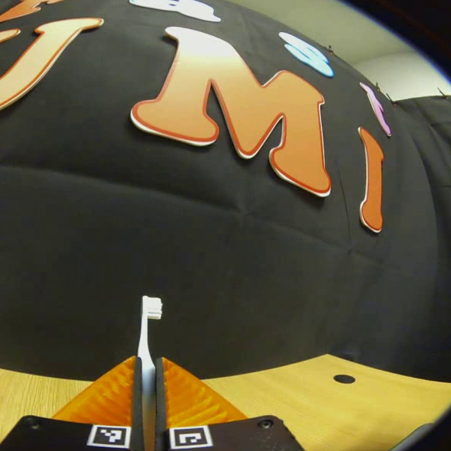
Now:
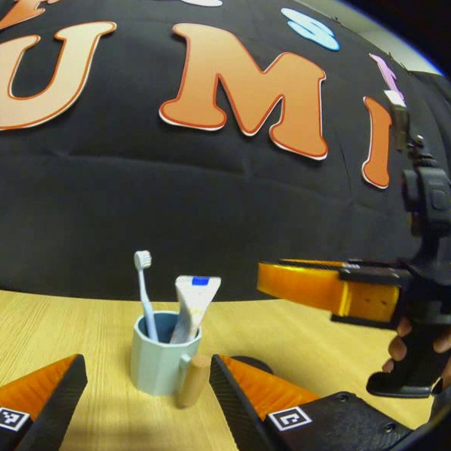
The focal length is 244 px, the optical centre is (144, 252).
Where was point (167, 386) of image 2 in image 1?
out of view
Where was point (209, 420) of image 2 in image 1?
out of view
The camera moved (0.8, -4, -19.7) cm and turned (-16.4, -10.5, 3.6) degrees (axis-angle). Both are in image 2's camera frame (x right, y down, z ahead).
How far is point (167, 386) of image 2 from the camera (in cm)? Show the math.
In image 1: out of view, so can't triangulate
Estimated depth ≈ 27.0 cm
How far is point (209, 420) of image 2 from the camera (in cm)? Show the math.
In image 1: out of view, so can't triangulate
Estimated depth ≈ 23.2 cm
